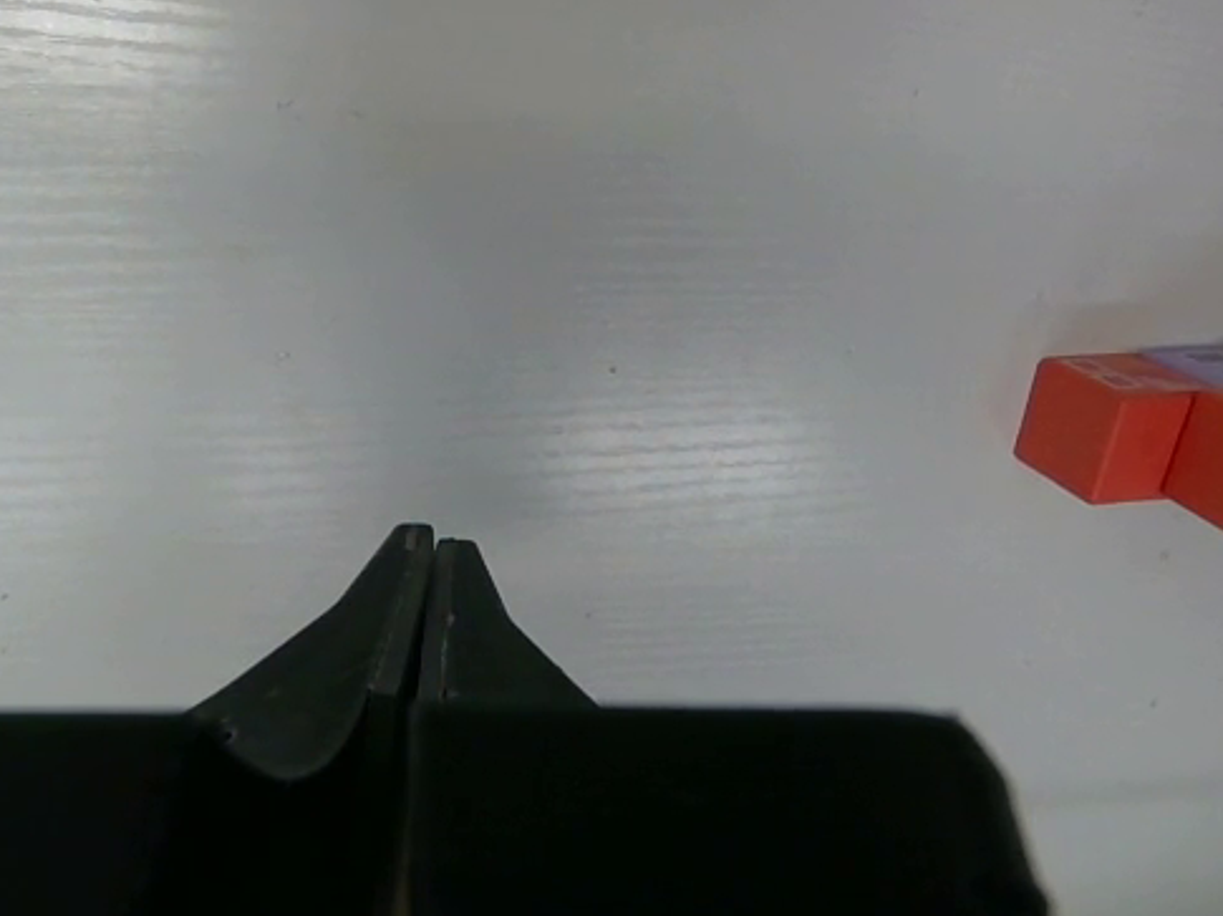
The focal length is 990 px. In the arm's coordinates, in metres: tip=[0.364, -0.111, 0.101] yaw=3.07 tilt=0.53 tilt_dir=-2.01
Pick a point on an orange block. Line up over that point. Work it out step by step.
Orange block: at (1108, 415)
Going straight down, the gripper lands at: (369, 372)
Error right in the picture ≈ 0.179 m
Error up in the picture ≈ -0.013 m
Picture right, in the arm's axes = (cos(yaw), sin(yaw)) = (cos(3.07), sin(3.07)) = (-0.997, 0.072)
Picture up, in the arm's axes = (-sin(yaw), cos(yaw)) = (-0.072, -0.997)
Move = error right · picture right + error up · picture up = 0.179 · (-0.997, 0.072) + (-0.013) · (-0.072, -0.997) = (-0.178, 0.026) m
Goal = tip + move = (0.364, -0.111) + (-0.178, 0.026) = (0.186, -0.085) m
Distance to move = √((-0.178)² + 0.026²) = 0.180 m
Already lined up (within 0.02 m)? 0.180 ≥ 0.02, so no
